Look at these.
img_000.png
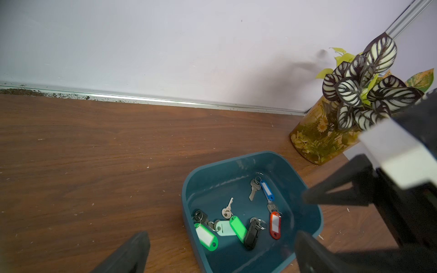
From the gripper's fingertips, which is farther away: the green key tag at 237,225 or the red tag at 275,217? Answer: red tag
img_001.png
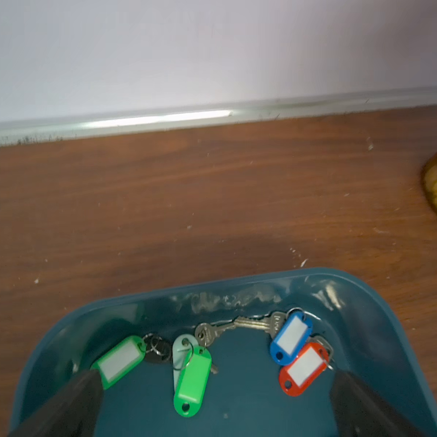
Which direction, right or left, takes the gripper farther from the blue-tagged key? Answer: left
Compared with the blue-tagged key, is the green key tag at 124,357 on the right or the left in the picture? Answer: left
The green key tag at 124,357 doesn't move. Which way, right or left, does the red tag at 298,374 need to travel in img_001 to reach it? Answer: left
